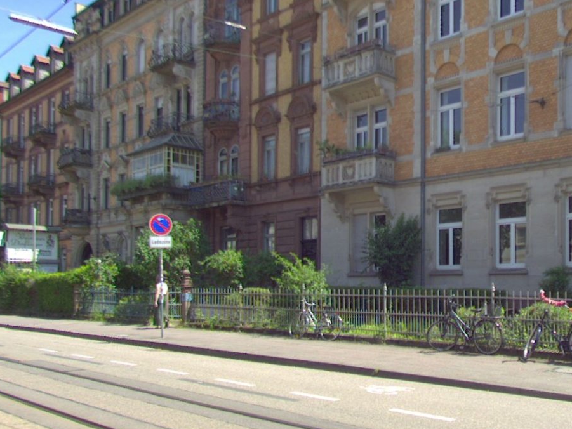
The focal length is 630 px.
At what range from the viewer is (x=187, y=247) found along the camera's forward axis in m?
24.7

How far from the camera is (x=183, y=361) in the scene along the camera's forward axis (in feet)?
43.6

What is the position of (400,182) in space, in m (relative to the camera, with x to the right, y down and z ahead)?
(4.10, -1.13, 22.39)

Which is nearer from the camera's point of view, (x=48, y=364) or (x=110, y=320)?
(x=48, y=364)

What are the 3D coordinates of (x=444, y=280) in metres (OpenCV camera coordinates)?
(5.33, 2.13, 20.69)

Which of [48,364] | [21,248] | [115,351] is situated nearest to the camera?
[48,364]

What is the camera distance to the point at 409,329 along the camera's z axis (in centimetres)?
1418

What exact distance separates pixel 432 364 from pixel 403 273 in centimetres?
1038

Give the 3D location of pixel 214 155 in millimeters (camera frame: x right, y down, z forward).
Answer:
(-3347, -2747, 32633)

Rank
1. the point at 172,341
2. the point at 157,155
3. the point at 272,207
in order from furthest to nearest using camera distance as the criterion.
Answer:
1. the point at 157,155
2. the point at 272,207
3. the point at 172,341

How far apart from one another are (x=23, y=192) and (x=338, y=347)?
148ft

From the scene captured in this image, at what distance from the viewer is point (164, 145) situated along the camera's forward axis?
106 ft

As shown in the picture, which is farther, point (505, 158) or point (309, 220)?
point (309, 220)

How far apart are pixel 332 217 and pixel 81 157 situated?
23677mm

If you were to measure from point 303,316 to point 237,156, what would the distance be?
49.7 ft

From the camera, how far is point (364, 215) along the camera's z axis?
24.0 m

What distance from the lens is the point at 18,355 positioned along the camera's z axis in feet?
49.3

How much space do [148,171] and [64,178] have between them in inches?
534

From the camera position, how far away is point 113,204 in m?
41.1

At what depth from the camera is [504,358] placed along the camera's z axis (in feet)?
36.1

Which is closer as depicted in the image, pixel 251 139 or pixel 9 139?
pixel 251 139

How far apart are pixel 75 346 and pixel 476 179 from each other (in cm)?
1266

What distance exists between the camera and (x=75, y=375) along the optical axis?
11.1 m
